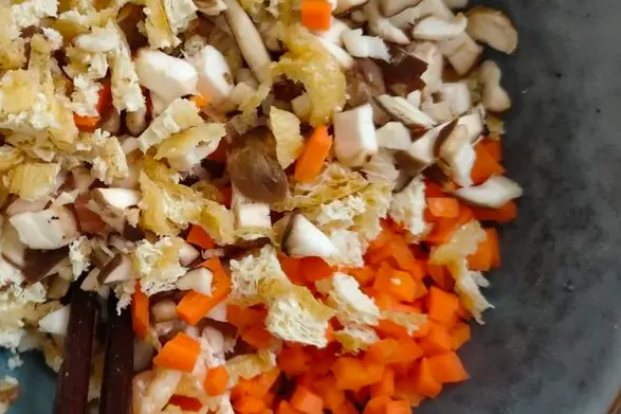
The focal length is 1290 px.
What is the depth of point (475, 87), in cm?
28.4
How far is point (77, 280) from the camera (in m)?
0.269
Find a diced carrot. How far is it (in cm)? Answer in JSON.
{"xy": [205, 302], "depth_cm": 26.3}
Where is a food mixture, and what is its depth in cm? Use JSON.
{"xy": [202, 155], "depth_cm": 26.3}
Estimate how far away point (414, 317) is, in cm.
27.0
